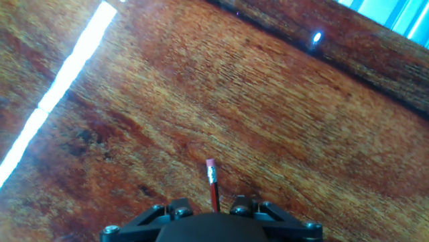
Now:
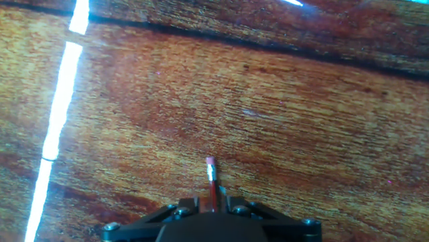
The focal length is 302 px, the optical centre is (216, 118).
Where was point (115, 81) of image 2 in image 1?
[141, 19]
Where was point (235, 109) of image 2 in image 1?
[228, 71]
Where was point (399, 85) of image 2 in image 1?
[363, 92]
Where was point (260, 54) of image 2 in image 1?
[261, 34]
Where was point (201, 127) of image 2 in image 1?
[196, 77]
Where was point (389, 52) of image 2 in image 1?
[363, 63]
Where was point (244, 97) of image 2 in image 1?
[239, 64]
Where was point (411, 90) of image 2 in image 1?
[371, 98]
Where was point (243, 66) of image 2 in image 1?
[245, 40]
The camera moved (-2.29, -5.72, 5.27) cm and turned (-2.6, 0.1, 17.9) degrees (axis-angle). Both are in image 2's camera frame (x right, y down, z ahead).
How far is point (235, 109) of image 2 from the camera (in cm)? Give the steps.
Match in image 1: (228, 71)
Lens distortion: small
With the camera's turn undone = (228, 71) rotated by (2.6, -0.1, -17.9) degrees = (210, 56)
Disparity in y = 56 - 109 = -53 px
Pixels from centre = 56 - 118 = -62 px
Depth = (focal length × move down - pixels from centre × move ahead) / disparity = (302 × (-5.72) - (-62) × 5.27) / (-53) = (-1727.44 - (-326.74)) / (-53) = -1400.7 / (-53) = 26.4 cm
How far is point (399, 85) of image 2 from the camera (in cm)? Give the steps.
Match in image 1: (363, 92)
Lens distortion: small
With the camera's turn undone = (363, 92) rotated by (2.6, -0.1, -17.9) degrees = (346, 34)
Disparity in x = 346 - 399 = -53 px
Pixels from centre = 346 - 216 = 130 px
Depth = (focal length × move right - pixels from centre × move ahead) / disparity = (302 × (-2.29) - 130 × 5.27) / (-53) = (-691.58 - 685.1) / (-53) = -1376.68 / (-53) = 26.0 cm
